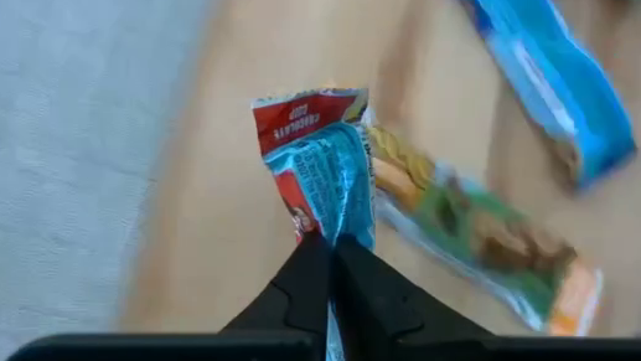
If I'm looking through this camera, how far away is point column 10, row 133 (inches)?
That's 5.4 in.

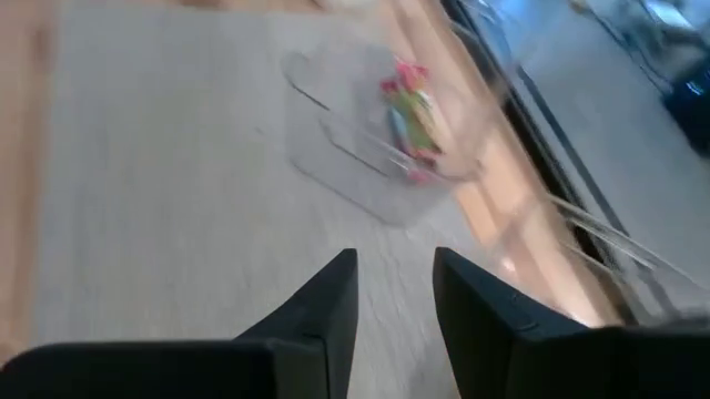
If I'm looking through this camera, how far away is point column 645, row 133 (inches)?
That's 81.3 in.

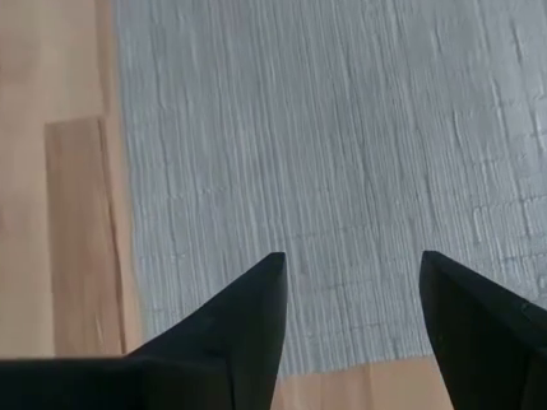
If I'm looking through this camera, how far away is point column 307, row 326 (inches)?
That's 9.2 in.

